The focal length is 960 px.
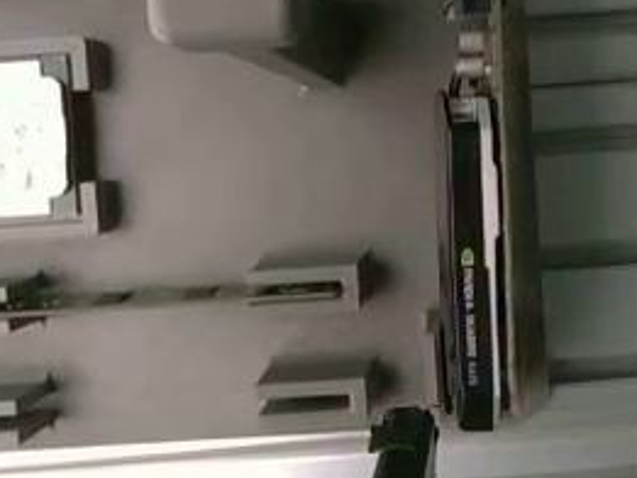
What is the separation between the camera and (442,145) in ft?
0.815

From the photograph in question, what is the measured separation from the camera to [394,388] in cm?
33.1

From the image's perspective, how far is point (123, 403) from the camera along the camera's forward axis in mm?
347

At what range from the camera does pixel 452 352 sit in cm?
25.9

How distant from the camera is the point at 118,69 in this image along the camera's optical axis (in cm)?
33.7

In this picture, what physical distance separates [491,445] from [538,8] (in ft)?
0.496

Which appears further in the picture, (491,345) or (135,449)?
(135,449)

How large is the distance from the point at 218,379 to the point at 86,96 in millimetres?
105

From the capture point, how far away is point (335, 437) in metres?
0.342

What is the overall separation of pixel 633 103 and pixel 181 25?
18.2cm

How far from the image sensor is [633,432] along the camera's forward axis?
0.324 m

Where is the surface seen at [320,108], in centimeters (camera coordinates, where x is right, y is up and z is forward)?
(0.1, 4.4, 32.7)

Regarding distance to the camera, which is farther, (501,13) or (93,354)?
(93,354)

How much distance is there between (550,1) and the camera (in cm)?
31.5

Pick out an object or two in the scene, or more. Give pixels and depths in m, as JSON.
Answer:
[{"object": "gpu", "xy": [474, 218], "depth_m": 0.246}]

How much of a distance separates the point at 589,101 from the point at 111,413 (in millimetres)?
194

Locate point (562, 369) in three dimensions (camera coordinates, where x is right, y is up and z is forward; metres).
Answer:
(0.084, -0.045, 0.327)

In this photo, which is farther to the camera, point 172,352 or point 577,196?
point 172,352
